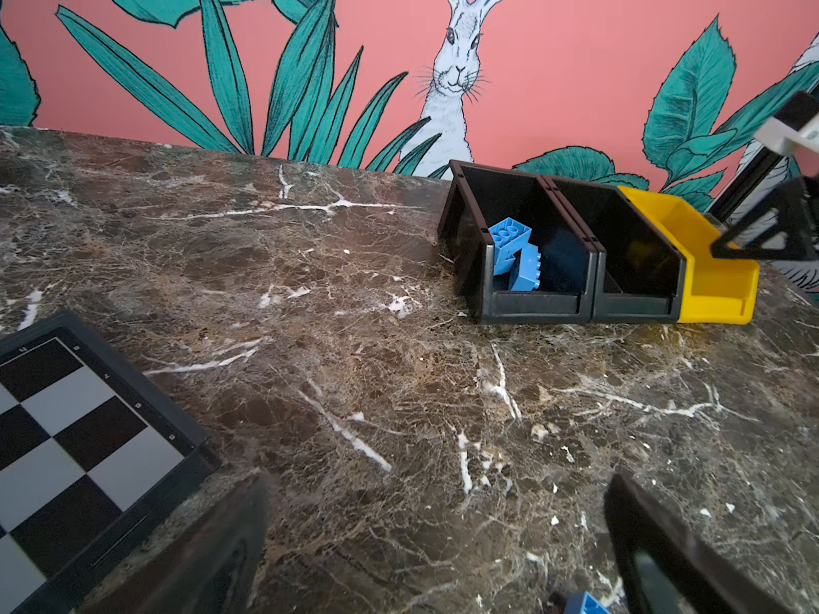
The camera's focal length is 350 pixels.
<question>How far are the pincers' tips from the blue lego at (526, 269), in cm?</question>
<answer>Looks like 29.7 cm.</answer>
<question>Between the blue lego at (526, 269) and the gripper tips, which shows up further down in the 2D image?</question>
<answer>The gripper tips are further down in the 2D image.</answer>
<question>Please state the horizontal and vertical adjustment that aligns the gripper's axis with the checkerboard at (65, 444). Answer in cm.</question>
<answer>Go 17.6 cm left and 4.7 cm down.</answer>
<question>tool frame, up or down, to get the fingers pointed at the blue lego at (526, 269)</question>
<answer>You'd move down.</answer>
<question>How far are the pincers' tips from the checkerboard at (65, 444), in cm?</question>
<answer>Looks like 19.2 cm.</answer>
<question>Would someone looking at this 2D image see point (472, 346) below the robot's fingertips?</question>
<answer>No.</answer>
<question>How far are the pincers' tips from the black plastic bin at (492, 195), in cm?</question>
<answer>Looks like 37.4 cm.</answer>
